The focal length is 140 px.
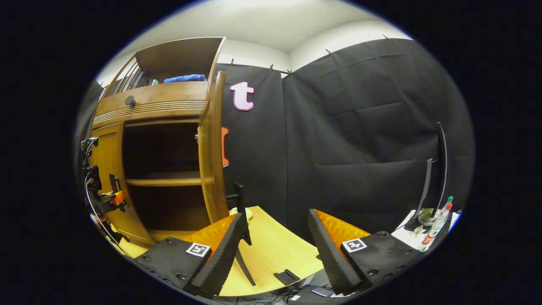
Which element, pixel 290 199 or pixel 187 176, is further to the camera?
pixel 290 199

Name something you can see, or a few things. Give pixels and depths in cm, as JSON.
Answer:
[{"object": "worktop", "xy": [271, 254], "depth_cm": 45.0}]

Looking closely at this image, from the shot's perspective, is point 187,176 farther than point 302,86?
No

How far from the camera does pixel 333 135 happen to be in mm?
809

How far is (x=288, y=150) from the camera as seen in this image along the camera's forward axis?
116.8 centimetres

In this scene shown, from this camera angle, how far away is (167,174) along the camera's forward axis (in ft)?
1.581

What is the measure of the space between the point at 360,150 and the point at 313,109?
1.689ft

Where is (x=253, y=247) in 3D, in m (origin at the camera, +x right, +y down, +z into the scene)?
(-0.086, 0.497, 0.506)

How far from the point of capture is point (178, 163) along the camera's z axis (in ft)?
2.209

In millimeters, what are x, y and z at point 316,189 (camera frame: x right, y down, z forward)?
(312, 273, 896)

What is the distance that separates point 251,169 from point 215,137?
918 millimetres

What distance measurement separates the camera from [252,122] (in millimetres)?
1061

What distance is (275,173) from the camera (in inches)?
44.25

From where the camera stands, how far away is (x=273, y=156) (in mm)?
1122

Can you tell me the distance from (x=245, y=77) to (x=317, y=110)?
74.0cm

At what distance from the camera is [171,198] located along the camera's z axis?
2.202 ft

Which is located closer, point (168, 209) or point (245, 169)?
point (168, 209)

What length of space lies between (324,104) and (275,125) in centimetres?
46.5
